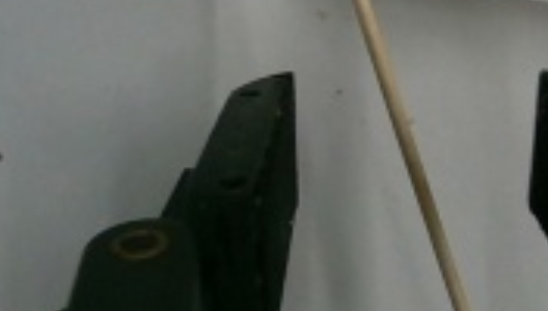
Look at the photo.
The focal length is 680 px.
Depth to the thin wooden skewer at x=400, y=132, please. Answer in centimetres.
12.8 centimetres.

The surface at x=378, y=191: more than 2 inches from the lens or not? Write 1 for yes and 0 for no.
1

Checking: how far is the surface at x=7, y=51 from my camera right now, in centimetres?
10.7 centimetres.

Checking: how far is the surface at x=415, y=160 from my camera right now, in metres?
0.129 metres.

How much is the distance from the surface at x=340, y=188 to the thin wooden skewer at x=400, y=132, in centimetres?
1.6 centimetres.

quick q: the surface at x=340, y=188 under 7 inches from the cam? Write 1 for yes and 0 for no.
1

